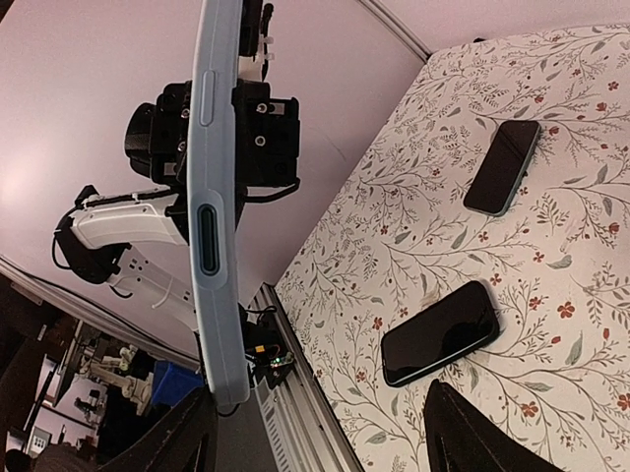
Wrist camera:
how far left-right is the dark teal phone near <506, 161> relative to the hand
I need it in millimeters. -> 244 millimeters to the right
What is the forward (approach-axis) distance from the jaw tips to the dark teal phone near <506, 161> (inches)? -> 12.5 inches
